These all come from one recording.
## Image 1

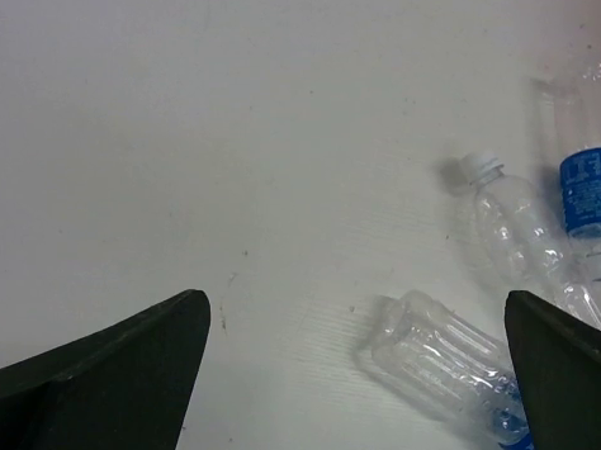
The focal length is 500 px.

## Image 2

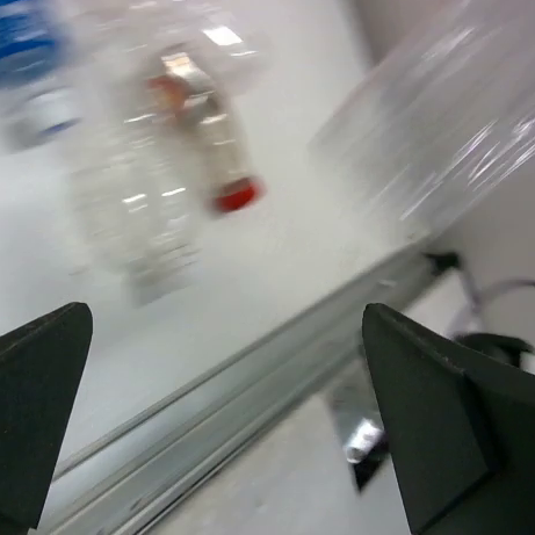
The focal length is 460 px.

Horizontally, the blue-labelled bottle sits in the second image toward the left.
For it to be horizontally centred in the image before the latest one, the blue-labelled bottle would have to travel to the left.
